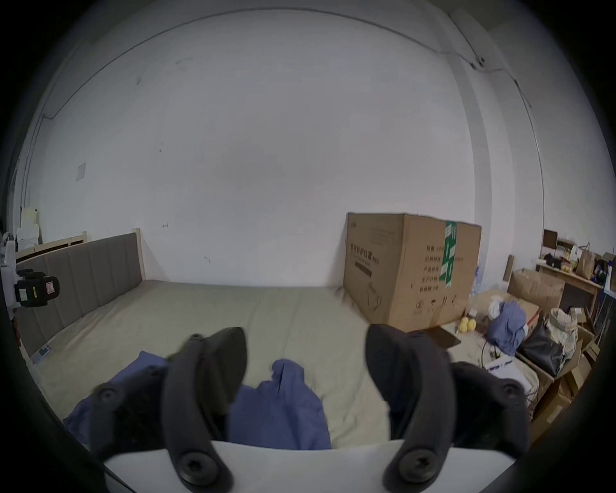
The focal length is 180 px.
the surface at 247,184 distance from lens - 41.3 inches
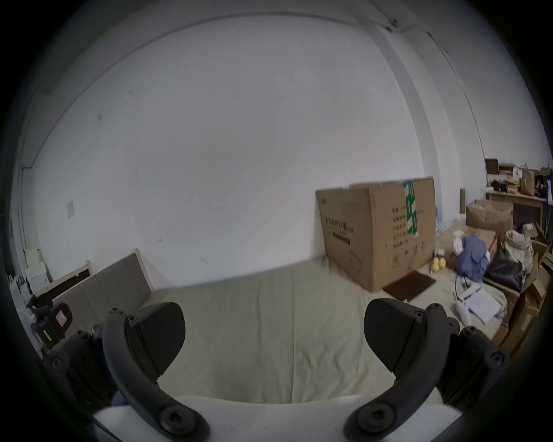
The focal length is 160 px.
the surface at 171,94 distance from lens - 35.1 inches
